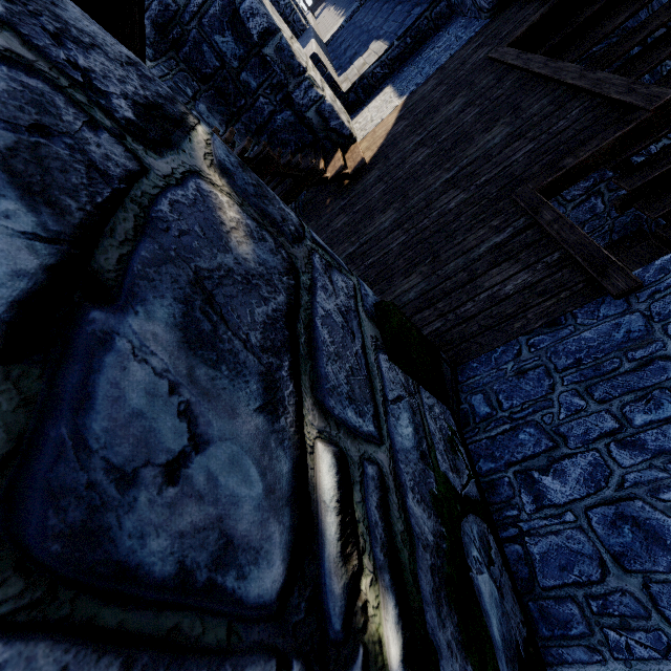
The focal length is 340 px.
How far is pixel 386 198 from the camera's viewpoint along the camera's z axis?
4.80 metres

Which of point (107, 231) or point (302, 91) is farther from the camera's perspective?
point (302, 91)

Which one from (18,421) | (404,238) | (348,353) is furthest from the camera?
(404,238)

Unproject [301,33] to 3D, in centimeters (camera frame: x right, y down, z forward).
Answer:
(-146, -1297, 1438)

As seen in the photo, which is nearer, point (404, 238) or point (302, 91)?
point (404, 238)

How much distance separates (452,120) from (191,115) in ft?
14.8

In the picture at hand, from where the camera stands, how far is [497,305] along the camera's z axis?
265 centimetres

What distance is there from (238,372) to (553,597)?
1871mm

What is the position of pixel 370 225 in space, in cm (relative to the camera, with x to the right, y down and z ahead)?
(49, -153, 469)

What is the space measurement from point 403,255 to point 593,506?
2847 mm

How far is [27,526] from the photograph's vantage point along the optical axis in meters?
0.45

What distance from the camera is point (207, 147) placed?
55.9 inches

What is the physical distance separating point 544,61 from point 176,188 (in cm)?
481

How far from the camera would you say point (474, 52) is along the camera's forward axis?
5.41 metres

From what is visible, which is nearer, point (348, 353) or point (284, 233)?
point (348, 353)

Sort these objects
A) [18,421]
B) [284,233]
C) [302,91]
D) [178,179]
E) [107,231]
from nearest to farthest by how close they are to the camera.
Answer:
[18,421], [107,231], [178,179], [284,233], [302,91]

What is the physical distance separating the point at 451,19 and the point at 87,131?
30.1ft

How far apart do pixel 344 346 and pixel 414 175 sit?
3976 mm

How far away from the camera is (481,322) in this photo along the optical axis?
8.73 feet

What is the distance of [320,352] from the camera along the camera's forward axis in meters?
1.30

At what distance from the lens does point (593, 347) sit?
6.76 ft

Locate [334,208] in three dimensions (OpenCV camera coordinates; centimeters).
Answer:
(-1, -223, 588)

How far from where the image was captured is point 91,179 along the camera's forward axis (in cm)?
84
